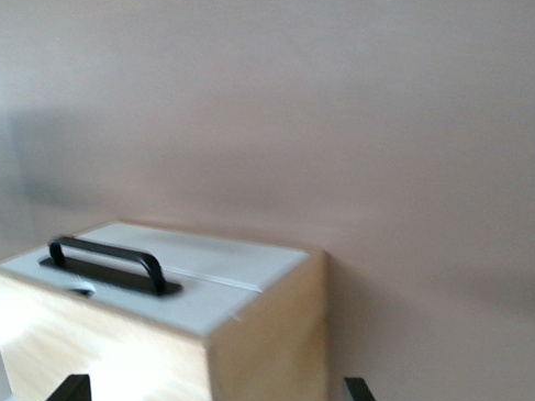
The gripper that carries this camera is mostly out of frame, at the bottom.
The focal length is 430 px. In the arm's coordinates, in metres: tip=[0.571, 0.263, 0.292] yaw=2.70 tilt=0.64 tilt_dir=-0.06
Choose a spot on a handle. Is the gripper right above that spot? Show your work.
Handle: at (149, 263)
Going straight down, the gripper lands at: (412, 205)
Offset right in the image ~ -0.183 m
Offset up in the image ~ -0.041 m
Image right, in the arm's axes = (cos(yaw), sin(yaw)) = (cos(2.70), sin(2.70)) = (-0.904, 0.427)
Image up, in the arm's axes = (-sin(yaw), cos(yaw)) = (-0.427, -0.904)
Move = offset right * image right + offset up * image up = -0.183 * (-0.904, 0.427) + (-0.041) * (-0.427, -0.904) = (0.183, -0.041) m
Target = tip + move = (0.571, 0.263) + (0.183, -0.041) = (0.754, 0.222) m
Distance to move = sqrt(0.183**2 + (-0.041)**2) = 0.188 m
Lined up (within 0.02 m)? 0.188 >= 0.02, so no
